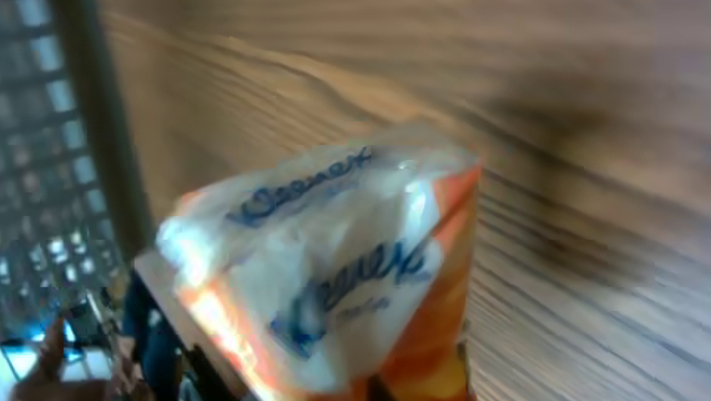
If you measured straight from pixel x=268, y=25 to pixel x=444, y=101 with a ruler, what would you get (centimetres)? About 9.6 centimetres.
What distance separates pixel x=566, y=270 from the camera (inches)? About 4.8 inches from the camera.
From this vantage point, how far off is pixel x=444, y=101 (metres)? Pixel x=444, y=101 sits about 0.136 metres away.
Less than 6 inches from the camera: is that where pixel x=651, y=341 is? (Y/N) Y
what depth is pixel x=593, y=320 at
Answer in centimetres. 12.0 centimetres.
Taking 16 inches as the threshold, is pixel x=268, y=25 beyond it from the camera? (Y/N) N
